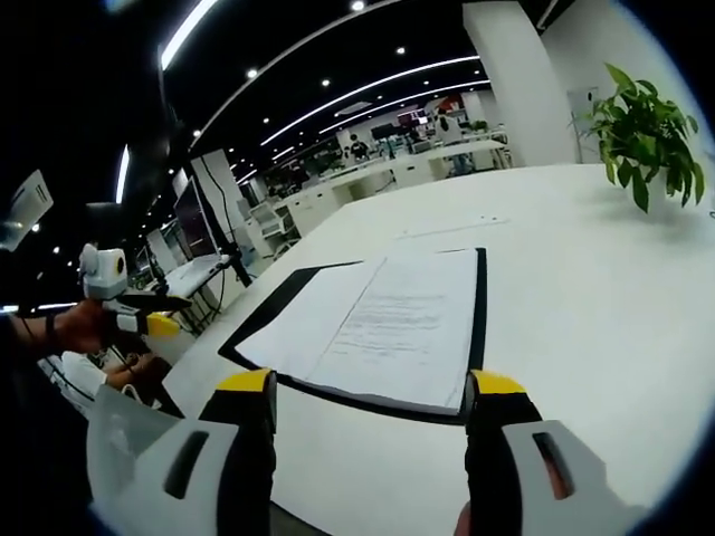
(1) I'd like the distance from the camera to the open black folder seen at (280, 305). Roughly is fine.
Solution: 50 cm
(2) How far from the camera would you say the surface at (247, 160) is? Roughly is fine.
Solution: 469 cm
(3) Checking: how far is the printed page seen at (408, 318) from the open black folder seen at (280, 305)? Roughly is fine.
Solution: 31 cm
